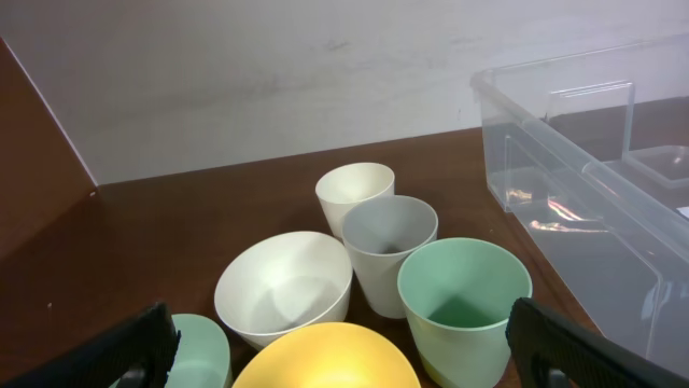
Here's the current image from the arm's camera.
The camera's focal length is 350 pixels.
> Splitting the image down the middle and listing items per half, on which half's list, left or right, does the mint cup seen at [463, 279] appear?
right
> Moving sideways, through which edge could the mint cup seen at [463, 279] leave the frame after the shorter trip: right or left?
right
